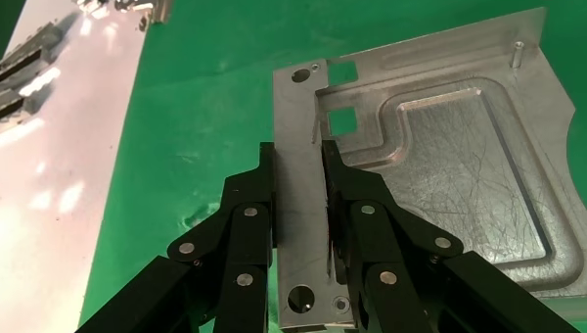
From the viewpoint of this photo, point (198, 54) is 32.8cm away.
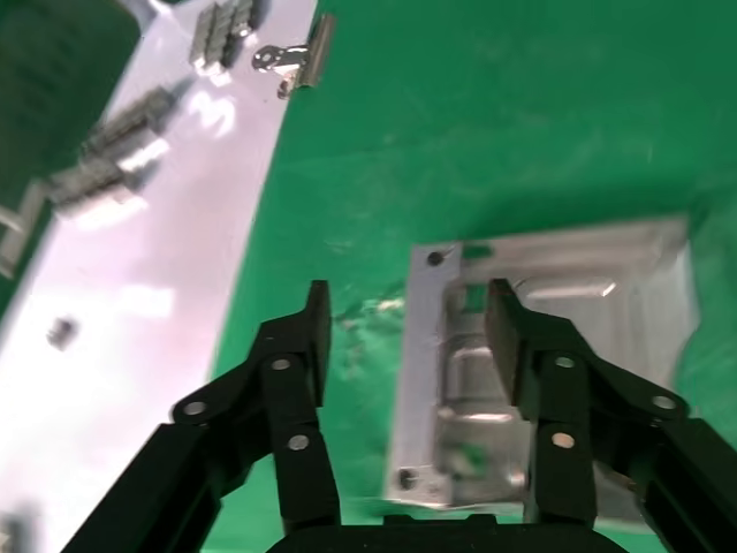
From the viewpoint of this photo, point (428, 44) is 32.3cm away.
